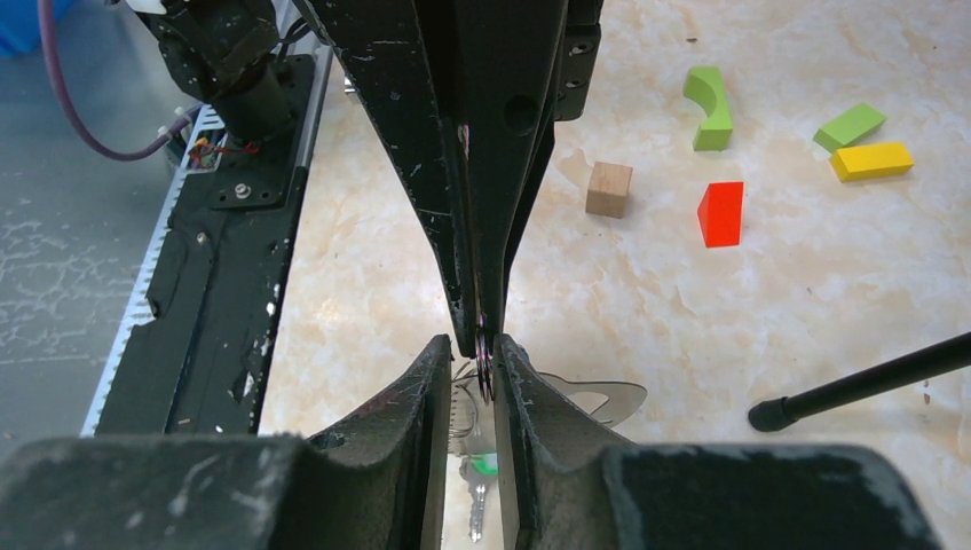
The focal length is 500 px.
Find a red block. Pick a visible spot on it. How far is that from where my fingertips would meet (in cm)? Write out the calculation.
Where the fingertips would meet: at (472, 347), depth ≈ 14.9 cm
Red block: at (719, 209), depth ≈ 36.9 cm
Ahead = object depth - fingertip depth = 36.9 - 14.9 = 22.0 cm
Right of the fingertips ≈ 17.9 cm
Down from the fingertips ≈ -7.2 cm
Total distance = √(ahead² + right² + down²) = √(22.0² + 17.9² + (-7.2)²) = 29.3 cm
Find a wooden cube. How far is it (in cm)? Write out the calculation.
Position in the image: (608, 189)
Edges: (603, 215), (613, 165)
Apparent size = √((613 - 603)² + (215 - 165)²) = 51 px
Real size ≈ 3.9 cm
Depth = focal length · real size / apparent size = 500 · 3.9 / 51 = 38.2 cm
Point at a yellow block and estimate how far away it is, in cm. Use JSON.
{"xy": [881, 159], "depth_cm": 38.5}
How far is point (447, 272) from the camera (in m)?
0.137
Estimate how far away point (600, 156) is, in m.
0.432
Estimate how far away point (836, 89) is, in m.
0.441
